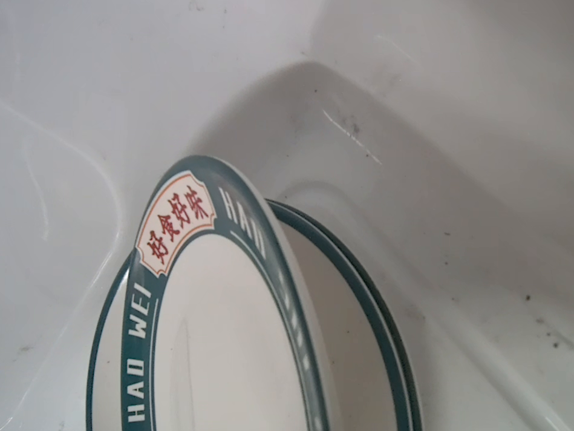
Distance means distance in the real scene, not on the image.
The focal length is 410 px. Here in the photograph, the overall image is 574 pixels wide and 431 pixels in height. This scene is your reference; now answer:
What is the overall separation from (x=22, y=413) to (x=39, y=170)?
0.543 feet

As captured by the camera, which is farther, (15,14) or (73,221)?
(73,221)

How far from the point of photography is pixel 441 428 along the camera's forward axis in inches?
5.31

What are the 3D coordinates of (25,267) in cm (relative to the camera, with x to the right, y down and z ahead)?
(-11.7, 2.3, 19.5)

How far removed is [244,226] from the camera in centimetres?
12.8

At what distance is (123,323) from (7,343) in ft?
0.195

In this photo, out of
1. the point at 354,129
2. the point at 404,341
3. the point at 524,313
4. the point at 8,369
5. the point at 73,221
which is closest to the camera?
the point at 524,313

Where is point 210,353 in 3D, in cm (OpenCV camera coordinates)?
(-3.3, 5.7, 17.7)

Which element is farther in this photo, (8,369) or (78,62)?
(8,369)

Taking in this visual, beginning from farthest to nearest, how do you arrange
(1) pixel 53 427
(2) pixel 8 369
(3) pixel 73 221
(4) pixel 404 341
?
(1) pixel 53 427 → (2) pixel 8 369 → (3) pixel 73 221 → (4) pixel 404 341

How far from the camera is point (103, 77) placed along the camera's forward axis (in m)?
0.157

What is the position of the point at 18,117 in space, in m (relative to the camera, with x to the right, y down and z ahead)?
(-0.091, -0.030, 0.152)

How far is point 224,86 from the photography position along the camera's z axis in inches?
7.22

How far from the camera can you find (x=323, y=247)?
0.171 m

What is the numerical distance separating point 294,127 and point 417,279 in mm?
84

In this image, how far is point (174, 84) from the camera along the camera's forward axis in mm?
172

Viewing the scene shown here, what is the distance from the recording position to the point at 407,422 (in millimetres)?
137

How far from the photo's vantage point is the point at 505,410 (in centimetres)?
12.4

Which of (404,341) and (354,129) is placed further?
(354,129)

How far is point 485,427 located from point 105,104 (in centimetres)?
17.5

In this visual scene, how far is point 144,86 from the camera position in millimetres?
167

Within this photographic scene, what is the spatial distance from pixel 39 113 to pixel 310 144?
10.1 centimetres

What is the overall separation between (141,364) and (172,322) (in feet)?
0.107
